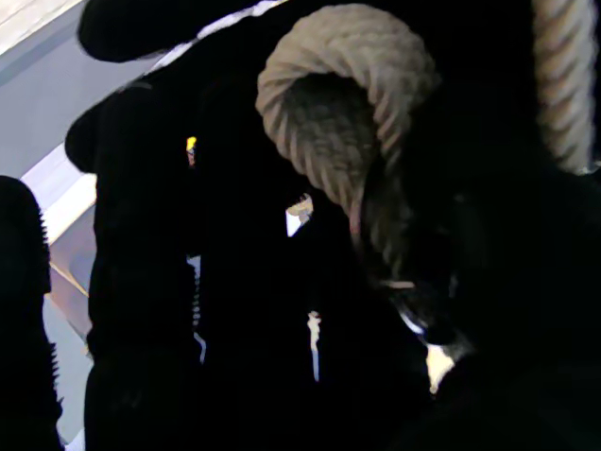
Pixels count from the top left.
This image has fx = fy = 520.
### Pixel (484, 221) — depth?
7.3 cm.

### delta depth pixel (63, 160) vs pixel (368, 109)?
29.7 cm.

### Tell me which of pixel (382, 15) and pixel (44, 154) is more distant from the lens.
Pixel (44, 154).

### What's the z-distance of pixel (21, 213) from the camera?
10.0 cm.

### Find the depth of pixel (17, 227).
9.9 cm.

### Estimate the distance that separates pixel (63, 160) and pixel (17, 227).
32.6 cm.

